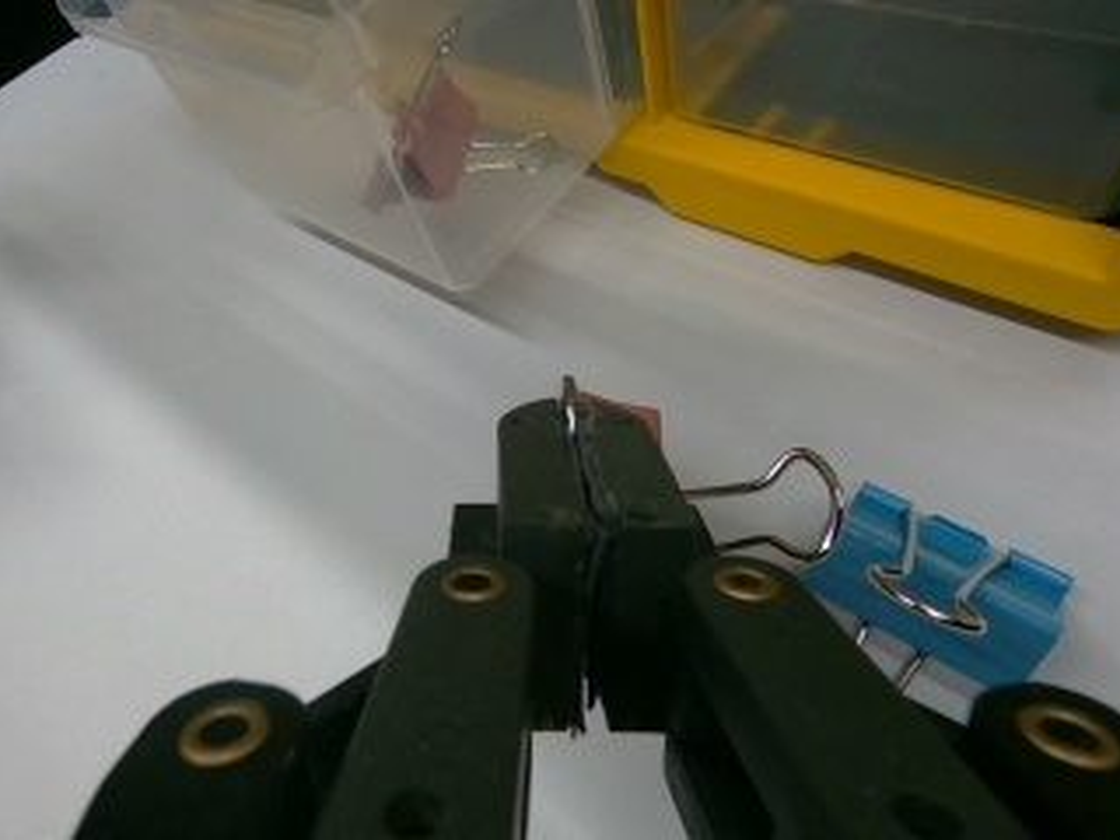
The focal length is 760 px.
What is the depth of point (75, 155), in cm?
35.9
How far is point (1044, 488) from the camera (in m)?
0.162
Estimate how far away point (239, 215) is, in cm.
29.7
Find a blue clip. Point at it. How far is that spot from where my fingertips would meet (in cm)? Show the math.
Where the fingertips would meet: pixel (563, 463), depth: about 11.2 cm
Blue clip: pixel (915, 575), depth: about 14.1 cm
Forward = object depth - fingertip depth = 14.1 - 11.2 = 2.9 cm
Right of the fingertips: about 6.8 cm
Down from the fingertips: about 2.3 cm
Straight-line distance = sqrt(forward^2 + right^2 + down^2) = sqrt(2.9^2 + 6.8^2 + 2.3^2) = 7.7 cm
